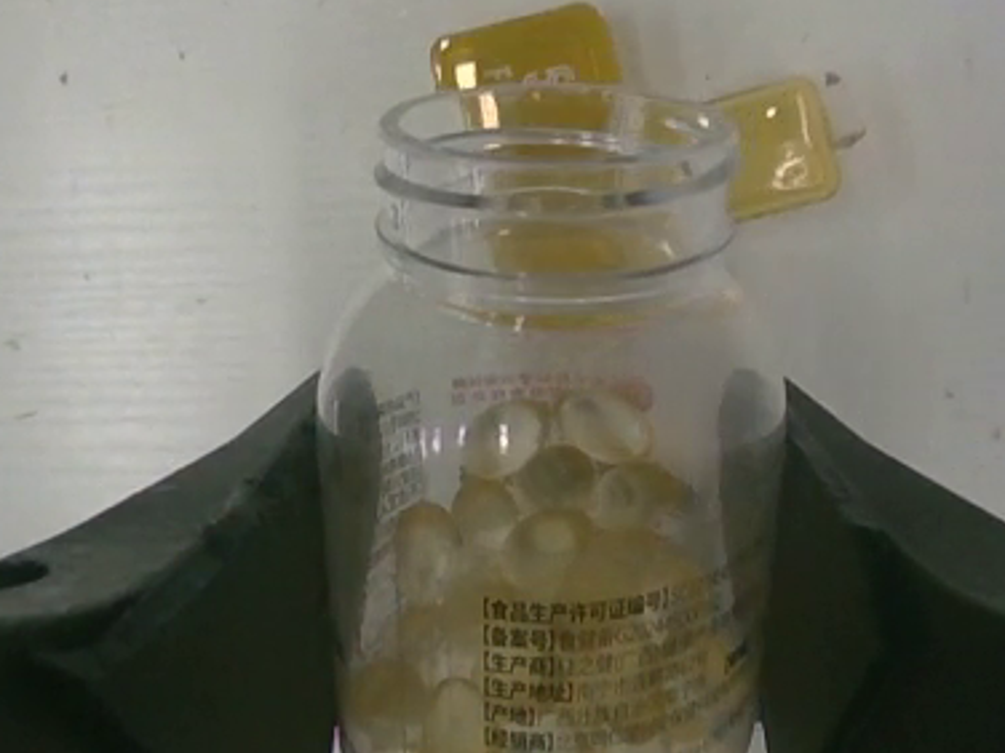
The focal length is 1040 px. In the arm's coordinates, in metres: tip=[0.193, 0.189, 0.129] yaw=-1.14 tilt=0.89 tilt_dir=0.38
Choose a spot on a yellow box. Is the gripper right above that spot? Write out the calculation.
Yellow box: at (519, 60)
Going straight down, the gripper lands at: (552, 381)
Offset right in the picture ≈ -0.004 m
Offset up in the picture ≈ 0.063 m
Picture right, in the arm's axes = (cos(yaw), sin(yaw)) = (cos(-1.14), sin(-1.14)) = (0.418, -0.909)
Picture up, in the arm's axes = (-sin(yaw), cos(yaw)) = (0.909, 0.418)
Move = offset right × picture right + offset up × picture up = -0.004 × (0.418, -0.909) + 0.063 × (0.909, 0.418) = (0.056, 0.030) m
Goal = tip + move = (0.193, 0.189) + (0.056, 0.030) = (0.249, 0.219) m
Distance to move = √(0.056² + 0.030²) = 0.064 m
Lined up (within 0.02 m)? 0.064 ≥ 0.02, so no
